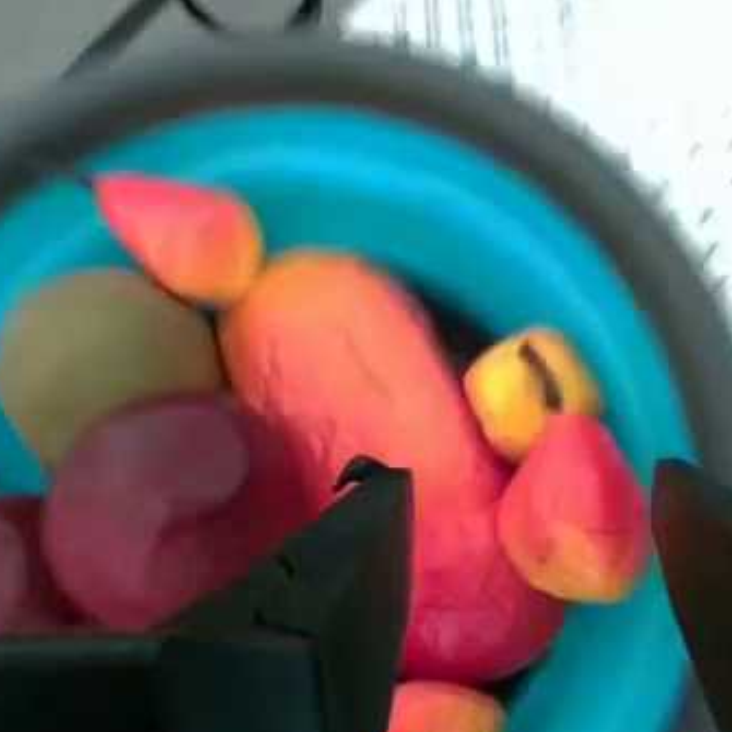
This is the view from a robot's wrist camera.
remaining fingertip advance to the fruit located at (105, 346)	4.8 centimetres
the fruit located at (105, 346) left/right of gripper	left
